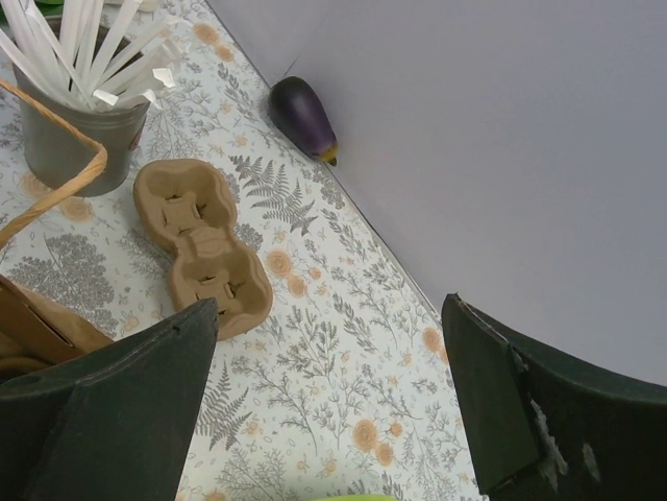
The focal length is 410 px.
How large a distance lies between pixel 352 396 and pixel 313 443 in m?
0.085

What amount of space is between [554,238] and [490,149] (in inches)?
5.69

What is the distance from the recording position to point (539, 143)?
0.492 m

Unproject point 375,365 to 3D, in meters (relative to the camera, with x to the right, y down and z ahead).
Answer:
(0.062, 0.163, 0.603)

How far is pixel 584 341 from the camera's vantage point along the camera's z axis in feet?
1.903

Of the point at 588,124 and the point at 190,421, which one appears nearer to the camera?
the point at 190,421

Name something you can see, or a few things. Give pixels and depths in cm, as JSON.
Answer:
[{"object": "cardboard carrier", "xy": [203, 245], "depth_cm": 45.2}]

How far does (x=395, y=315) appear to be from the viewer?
65.7 cm

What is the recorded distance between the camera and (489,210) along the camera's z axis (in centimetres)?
57.1

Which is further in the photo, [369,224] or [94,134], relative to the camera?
[369,224]

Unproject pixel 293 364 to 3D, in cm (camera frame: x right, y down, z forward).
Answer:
(-5.3, 14.3, 53.4)

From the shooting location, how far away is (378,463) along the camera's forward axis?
0.552 m

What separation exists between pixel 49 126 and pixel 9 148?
12.7cm

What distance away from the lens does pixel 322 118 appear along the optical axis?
63.0 cm

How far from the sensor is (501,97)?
49.2 cm

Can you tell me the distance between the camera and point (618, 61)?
41.2 cm

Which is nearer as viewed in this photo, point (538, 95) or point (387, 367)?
point (538, 95)

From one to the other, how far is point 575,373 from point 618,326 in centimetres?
57.0
